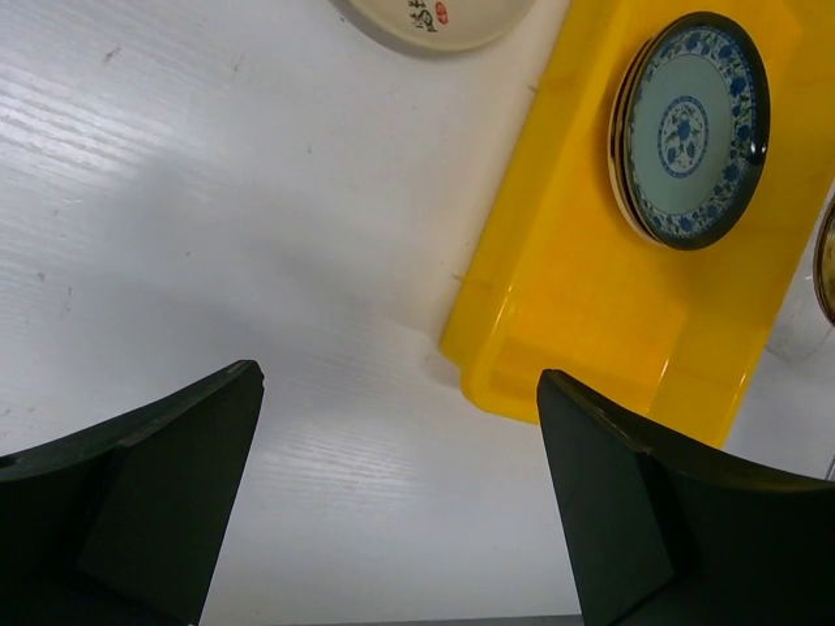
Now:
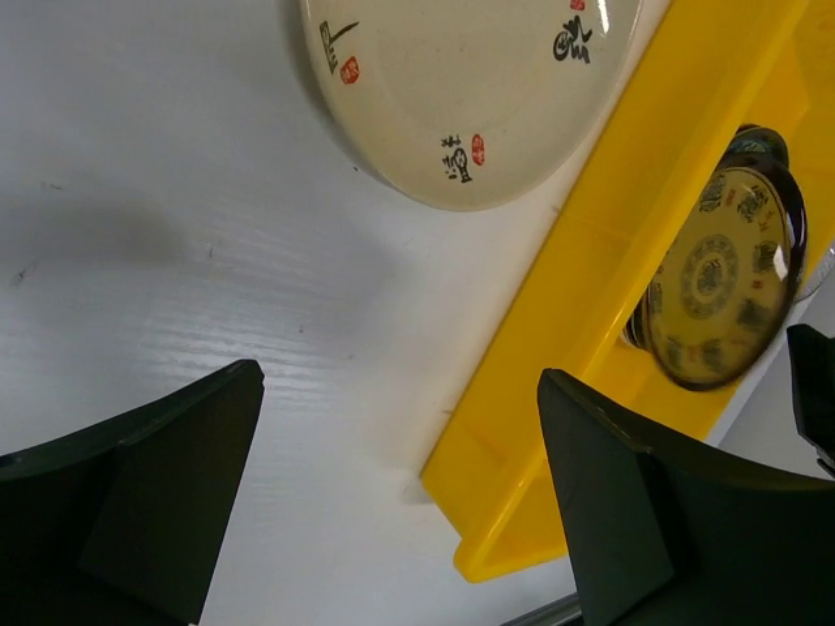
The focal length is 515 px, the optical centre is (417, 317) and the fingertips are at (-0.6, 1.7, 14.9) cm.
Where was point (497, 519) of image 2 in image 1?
[492, 331]
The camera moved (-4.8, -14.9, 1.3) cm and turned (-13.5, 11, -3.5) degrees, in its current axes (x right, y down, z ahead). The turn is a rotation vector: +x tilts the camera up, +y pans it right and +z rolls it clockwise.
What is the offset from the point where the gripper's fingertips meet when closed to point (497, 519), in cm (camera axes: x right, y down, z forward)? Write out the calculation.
Match in image 1: (492, 331)
Lens distortion: small
Corrected for the turn = (492, 331) rotated by (13.5, -11, 3.5) degrees = (395, 210)
Parallax in y = 210 - 519 = -309 px
Pixels from centre = 210 - 317 = -107 px
Depth = (focal length * move down - pixels from centre * move ahead) / parallax = (515 * (-14.9) - (-107) * 1.3) / (-309) = (-7673.5 - (-139.1)) / (-309) = -7534.4 / (-309) = 24.4 cm
Right of the camera = (x - centre x) * depth / focal length = (497 - 417) * 24.4 / 515 = 3.8 cm
Down from the camera = (y - centre y) * depth / focal length = (519 - 317) * 24.4 / 515 = 9.6 cm
From the fingertips = (right, down, depth) - fingertips = (3.8, 9.6, 24.4) - (-0.6, 1.7, 14.9) = (4.4, 7.9, 9.5) cm
Between the fingers? no
